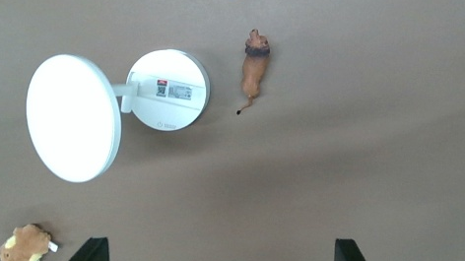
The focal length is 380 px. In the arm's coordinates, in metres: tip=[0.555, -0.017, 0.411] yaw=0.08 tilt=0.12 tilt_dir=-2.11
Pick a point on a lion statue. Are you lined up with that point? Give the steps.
Lion statue: pixel (254, 69)
Spot straight below the gripper: (260, 92)
Error right in the image ≈ -0.005 m
Error up in the image ≈ 0.040 m
Image right, in the arm's axes = (cos(yaw), sin(yaw)) = (cos(0.08), sin(0.08)) = (0.997, 0.080)
Image up, in the arm's axes = (-sin(yaw), cos(yaw)) = (-0.080, 0.997)
Move = error right × image right + error up × image up = -0.005 × (0.997, 0.080) + 0.040 × (-0.080, 0.997) = (-0.008, 0.039) m
New position = tip + move = (0.555, -0.017) + (-0.008, 0.039) = (0.547, 0.022) m
Distance to move = √((-0.008)² + 0.039²) = 0.040 m
Lined up (within 0.02 m)? 0.040 ≥ 0.02, so no
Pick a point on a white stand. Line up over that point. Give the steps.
White stand: pixel (166, 91)
Spot straight below the gripper: (260, 92)
Error right in the image ≈ -0.135 m
Error up in the image ≈ 0.008 m
Image right, in the arm's axes = (cos(yaw), sin(yaw)) = (cos(0.08), sin(0.08)) = (0.997, 0.080)
Image up, in the arm's axes = (-sin(yaw), cos(yaw)) = (-0.080, 0.997)
Move = error right × image right + error up × image up = -0.135 × (0.997, 0.080) + 0.008 × (-0.080, 0.997) = (-0.135, -0.003) m
New position = tip + move = (0.555, -0.017) + (-0.135, -0.003) = (0.420, -0.020) m
Distance to move = √((-0.135)² + (-0.003)²) = 0.135 m
Lined up before moving (within 0.02 m)? 0.135 ≥ 0.02, so no
